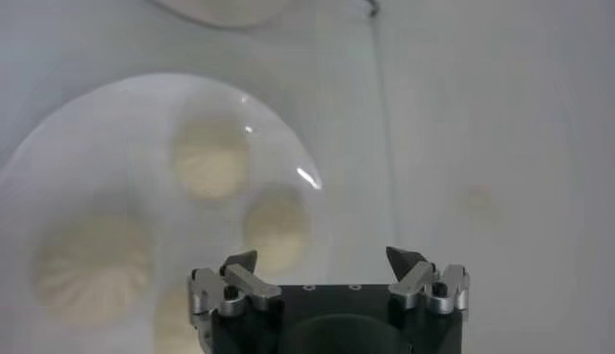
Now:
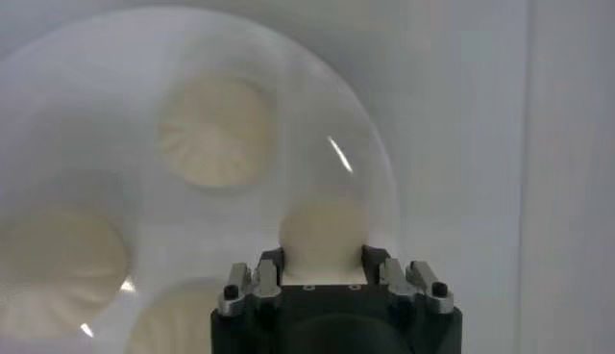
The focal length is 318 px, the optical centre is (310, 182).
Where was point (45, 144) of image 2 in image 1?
[84, 170]
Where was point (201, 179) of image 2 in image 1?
[199, 196]
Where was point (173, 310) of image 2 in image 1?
[184, 299]
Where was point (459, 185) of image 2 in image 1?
[359, 197]
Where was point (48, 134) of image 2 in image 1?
[86, 162]
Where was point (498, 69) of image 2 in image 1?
[370, 124]
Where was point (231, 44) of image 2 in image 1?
[217, 102]
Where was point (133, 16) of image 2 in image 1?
[154, 80]
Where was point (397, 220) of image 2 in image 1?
[327, 221]
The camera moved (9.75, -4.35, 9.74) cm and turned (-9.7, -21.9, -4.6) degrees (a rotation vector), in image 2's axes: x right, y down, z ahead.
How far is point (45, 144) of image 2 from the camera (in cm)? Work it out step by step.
Match in image 1: (84, 170)
Lens distortion: small
Corrected for the turn = (84, 170) rotated by (9.7, 21.9, 4.6) degrees = (234, 110)
Disparity in x = 234 - 45 = 189 px
Pixels from centre = 234 - 310 = -76 px
Depth = (focal length · move right - pixels from centre · move ahead) / disparity = (318 · 9.75 - (-76) · 9.74) / 189 = (3100.5 - (-740.24)) / 189 = 3840.74 / 189 = 20.3 cm
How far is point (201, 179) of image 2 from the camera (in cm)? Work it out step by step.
Match in image 1: (199, 196)
Lens distortion: small
Corrected for the turn = (199, 196) rotated by (9.7, 21.9, 4.6) degrees = (326, 138)
Disparity in x = 326 - 201 = 125 px
Pixels from centre = 326 - 310 = 16 px
Depth = (focal length · move right - pixels from centre · move ahead) / disparity = (318 · 9.75 - 16 · 9.74) / 125 = (3100.5 - 155.84) / 125 = 2944.66 / 125 = 23.6 cm
